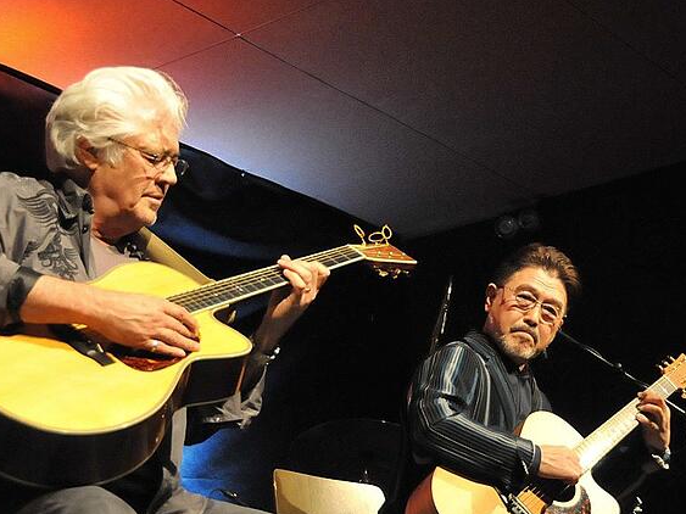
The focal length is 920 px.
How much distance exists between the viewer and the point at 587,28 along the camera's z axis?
408 centimetres

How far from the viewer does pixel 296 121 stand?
5087 mm

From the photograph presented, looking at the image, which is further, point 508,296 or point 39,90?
point 39,90

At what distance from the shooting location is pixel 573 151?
530cm

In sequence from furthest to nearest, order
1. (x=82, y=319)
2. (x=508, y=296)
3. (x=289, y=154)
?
(x=289, y=154)
(x=508, y=296)
(x=82, y=319)

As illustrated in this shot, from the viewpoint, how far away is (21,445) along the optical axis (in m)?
1.81

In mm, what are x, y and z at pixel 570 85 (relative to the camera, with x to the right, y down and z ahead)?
(1146, -861, 4572)

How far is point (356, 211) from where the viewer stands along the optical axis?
6.27 metres

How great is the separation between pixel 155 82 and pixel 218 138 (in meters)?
2.66

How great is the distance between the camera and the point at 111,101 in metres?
2.56

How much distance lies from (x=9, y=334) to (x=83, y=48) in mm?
2713

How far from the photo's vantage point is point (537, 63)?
4400mm

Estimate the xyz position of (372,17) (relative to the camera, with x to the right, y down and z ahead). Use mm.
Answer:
(132, -1076, 4118)

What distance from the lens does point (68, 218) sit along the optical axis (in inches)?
94.5

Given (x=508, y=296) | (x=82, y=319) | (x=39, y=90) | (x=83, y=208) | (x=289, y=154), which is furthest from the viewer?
(x=289, y=154)

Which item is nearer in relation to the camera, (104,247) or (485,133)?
(104,247)

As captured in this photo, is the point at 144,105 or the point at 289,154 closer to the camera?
the point at 144,105

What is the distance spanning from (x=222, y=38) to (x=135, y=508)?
264 cm

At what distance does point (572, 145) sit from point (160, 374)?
3.67m

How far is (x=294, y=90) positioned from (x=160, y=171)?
225 cm

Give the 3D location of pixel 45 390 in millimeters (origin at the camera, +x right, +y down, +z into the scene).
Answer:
(-605, 272, 1894)

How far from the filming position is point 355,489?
378 cm

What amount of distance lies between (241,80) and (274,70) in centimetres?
21
